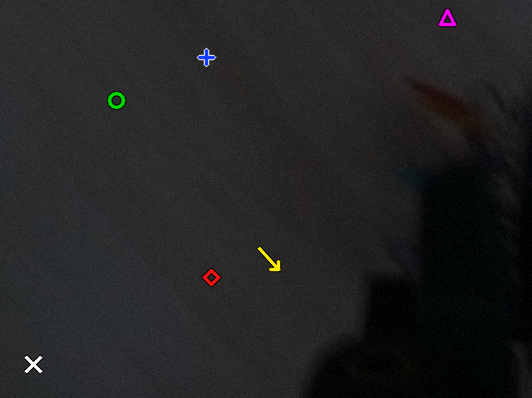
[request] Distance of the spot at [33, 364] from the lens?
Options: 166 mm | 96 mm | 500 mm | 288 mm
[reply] 288 mm
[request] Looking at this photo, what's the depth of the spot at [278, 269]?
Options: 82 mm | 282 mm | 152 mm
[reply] 282 mm
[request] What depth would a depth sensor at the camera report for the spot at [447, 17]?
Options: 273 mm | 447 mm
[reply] 273 mm
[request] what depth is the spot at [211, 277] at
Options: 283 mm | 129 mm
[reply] 283 mm
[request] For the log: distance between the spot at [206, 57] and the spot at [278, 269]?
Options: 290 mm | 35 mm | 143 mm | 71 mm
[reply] 71 mm
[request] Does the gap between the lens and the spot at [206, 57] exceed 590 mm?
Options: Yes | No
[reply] No
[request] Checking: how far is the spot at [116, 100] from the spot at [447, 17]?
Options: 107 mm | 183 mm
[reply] 107 mm
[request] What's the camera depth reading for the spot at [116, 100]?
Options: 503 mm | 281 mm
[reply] 281 mm
